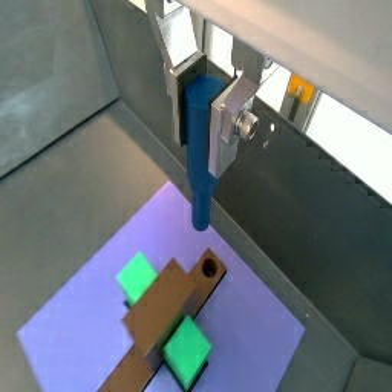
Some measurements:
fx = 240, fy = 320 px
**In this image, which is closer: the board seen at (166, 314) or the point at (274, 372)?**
the board seen at (166, 314)

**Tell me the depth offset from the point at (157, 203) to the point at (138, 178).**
8.7 cm

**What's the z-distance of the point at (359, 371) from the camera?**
29.7 cm

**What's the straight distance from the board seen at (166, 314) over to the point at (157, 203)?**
16.1 cm

